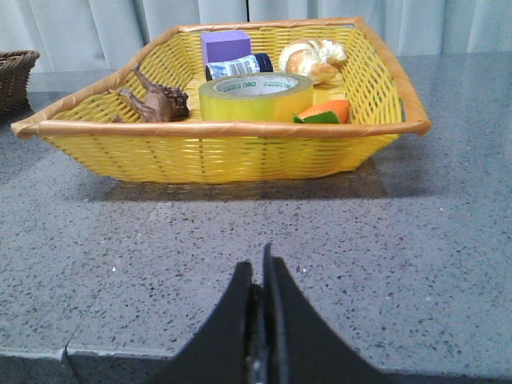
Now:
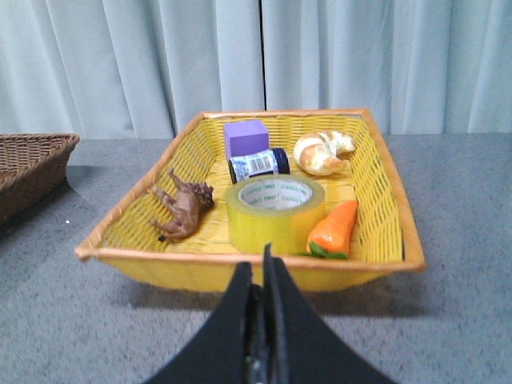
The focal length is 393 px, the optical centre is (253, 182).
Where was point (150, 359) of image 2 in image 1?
[105, 243]
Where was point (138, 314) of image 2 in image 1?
[94, 207]
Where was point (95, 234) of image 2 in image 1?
[40, 115]
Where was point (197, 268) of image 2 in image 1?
[160, 145]
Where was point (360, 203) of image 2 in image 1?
[352, 104]
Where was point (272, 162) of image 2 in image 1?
[254, 67]
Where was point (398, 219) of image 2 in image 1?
[397, 94]
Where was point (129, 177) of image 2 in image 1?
hidden
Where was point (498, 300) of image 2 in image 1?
[511, 179]
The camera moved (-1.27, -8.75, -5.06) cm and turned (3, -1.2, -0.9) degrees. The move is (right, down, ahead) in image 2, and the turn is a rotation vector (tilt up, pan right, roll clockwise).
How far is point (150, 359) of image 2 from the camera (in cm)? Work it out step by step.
Same point in image 1: (105, 243)
Lens distortion: small
Corrected for the turn = (105, 243) rotated by (-3, 1.2, 0.9) degrees = (112, 261)
Shift in y = 261 - 359 = -98 px
Pixels from centre = 261 - 182 = 79 px
Depth = (focal length * move down - pixels from centre * move ahead) / shift = (393 * (-8.75) - 79 * (-5.06)) / (-98) = (-3438.75 - (-399.74)) / (-98) = -3039.01 / (-98) = 31.0 cm
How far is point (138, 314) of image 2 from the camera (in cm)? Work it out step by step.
Same point in image 1: (94, 207)
Lens distortion: small
Corrected for the turn = (94, 207) rotated by (-3, 1.2, 0.9) degrees = (102, 225)
Shift in y = 225 - 314 = -89 px
Pixels from centre = 225 - 182 = 43 px
Depth = (focal length * move down - pixels from centre * move ahead) / shift = (393 * (-8.75) - 43 * (-5.06)) / (-89) = (-3438.75 - (-217.58)) / (-89) = -3221.17 / (-89) = 36.2 cm
